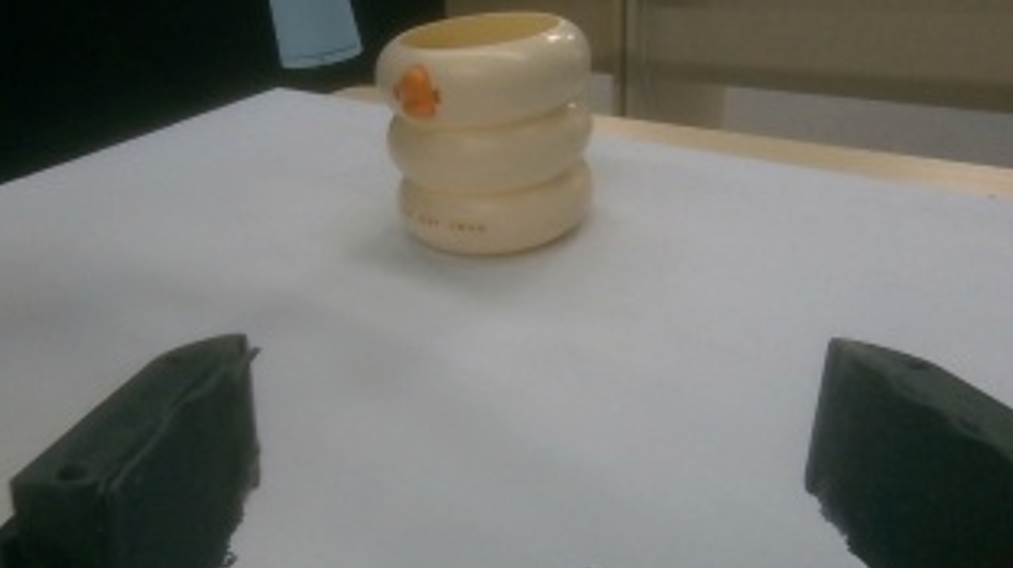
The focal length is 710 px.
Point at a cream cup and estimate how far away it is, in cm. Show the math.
Position in the image: (488, 131)
Opposite edges: (387, 134), (589, 134)
Size in the image = 589 − 387 = 202 px
True size ≈ 9.6 cm
Distance from the camera = focal length × true size ÷ size in the image = 710 × 9.6 ÷ 202 = 33.7 cm
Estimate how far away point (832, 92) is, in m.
1.52
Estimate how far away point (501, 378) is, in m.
0.27
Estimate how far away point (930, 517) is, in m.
0.08
